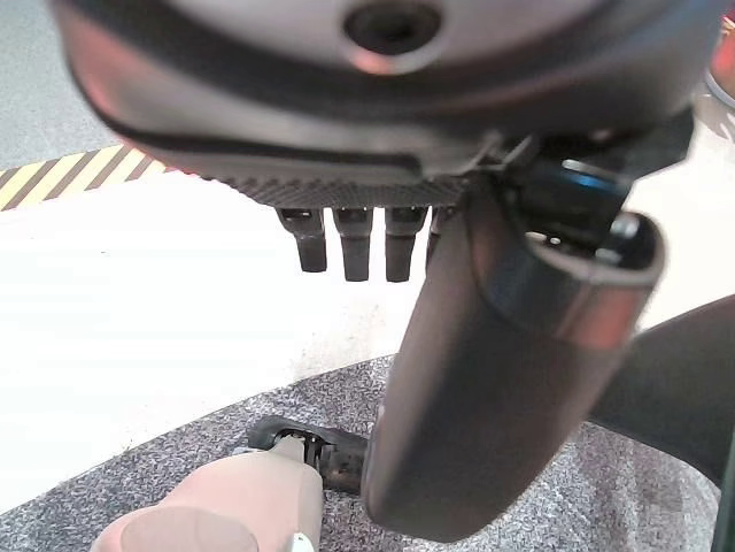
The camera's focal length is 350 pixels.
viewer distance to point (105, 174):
22.8 inches
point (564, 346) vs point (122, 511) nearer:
point (564, 346)
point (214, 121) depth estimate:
2.1 inches
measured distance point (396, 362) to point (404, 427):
0.7 inches
